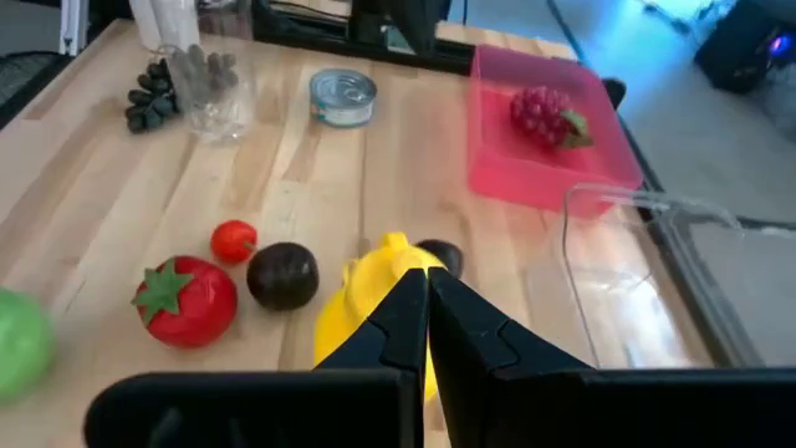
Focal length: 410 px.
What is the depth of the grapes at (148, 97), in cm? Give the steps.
Real size ≈ 6.6 cm
Opposite edges: (142, 73), (156, 128)
Size in the image = √((156 - 142)² + (128 - 73)²) = 57 px
Distance from the camera = focal length × real size / size in the image = 410 × 6.6 / 57 = 47.5 cm
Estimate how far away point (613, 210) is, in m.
0.501
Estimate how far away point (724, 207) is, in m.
1.977
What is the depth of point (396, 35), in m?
0.636
